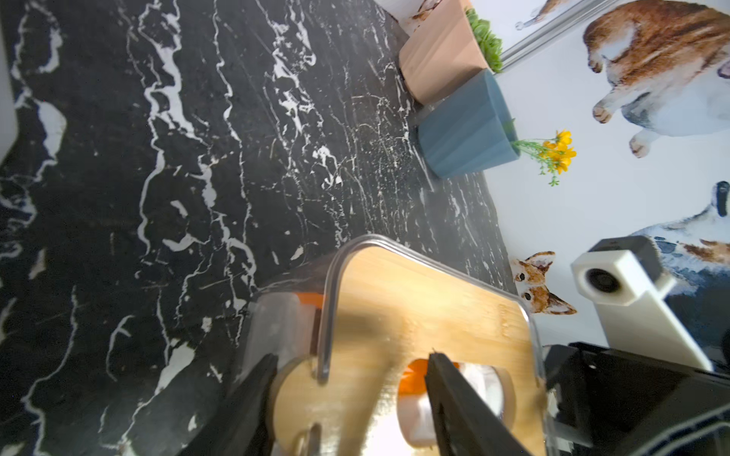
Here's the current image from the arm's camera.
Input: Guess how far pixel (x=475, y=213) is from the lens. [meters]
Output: Estimated at 0.563 m.
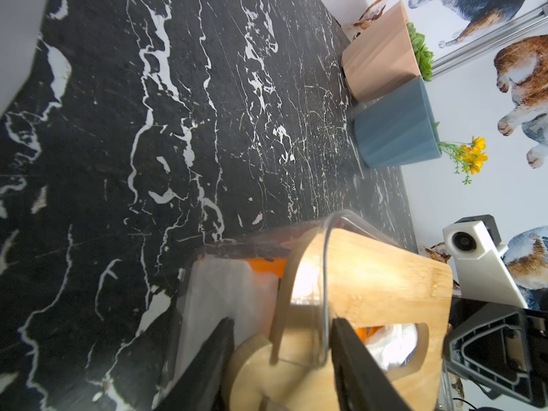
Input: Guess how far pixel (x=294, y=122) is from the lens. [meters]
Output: Estimated at 0.278 m.
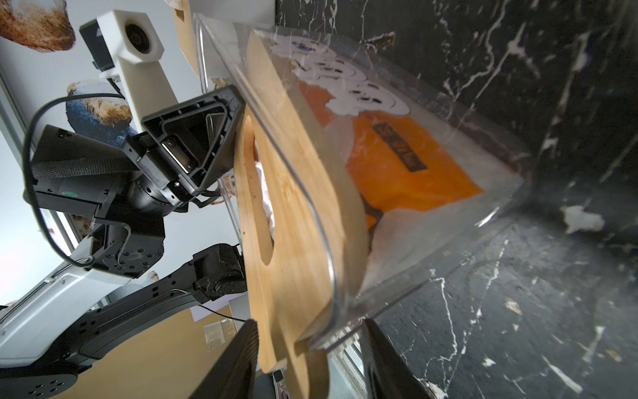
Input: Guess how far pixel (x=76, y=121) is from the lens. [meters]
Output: Estimated at 0.494 m.
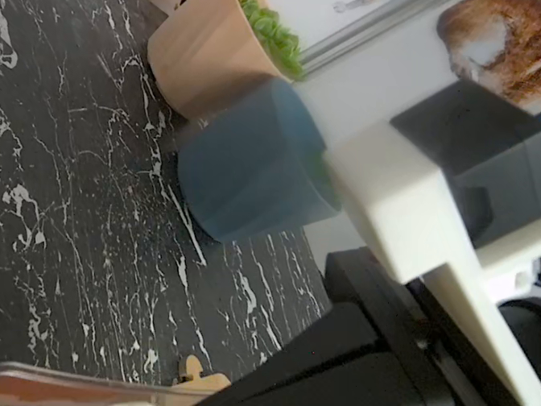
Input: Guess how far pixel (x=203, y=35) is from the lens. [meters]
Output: Estimated at 0.543 m.
